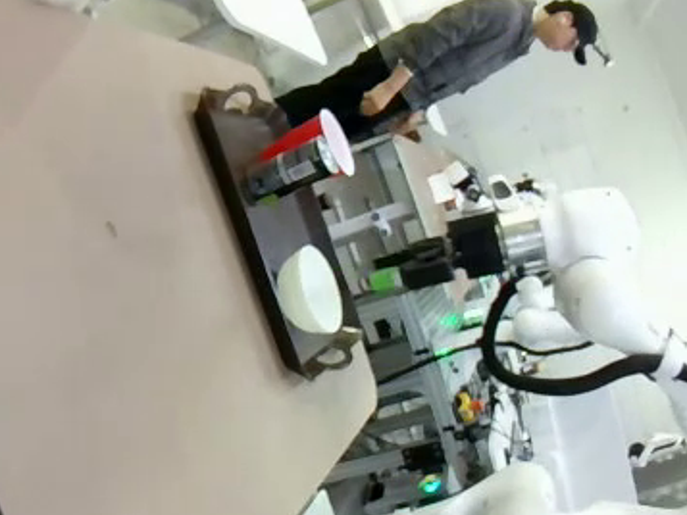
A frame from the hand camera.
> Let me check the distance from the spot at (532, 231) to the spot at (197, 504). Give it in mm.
484 millimetres
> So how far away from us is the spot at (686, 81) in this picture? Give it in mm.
4003 millimetres
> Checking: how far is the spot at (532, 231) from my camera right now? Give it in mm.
806 millimetres
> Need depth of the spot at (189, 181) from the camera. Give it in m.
0.781 metres
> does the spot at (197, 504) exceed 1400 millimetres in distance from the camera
no
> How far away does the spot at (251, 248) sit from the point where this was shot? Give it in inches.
33.5 inches
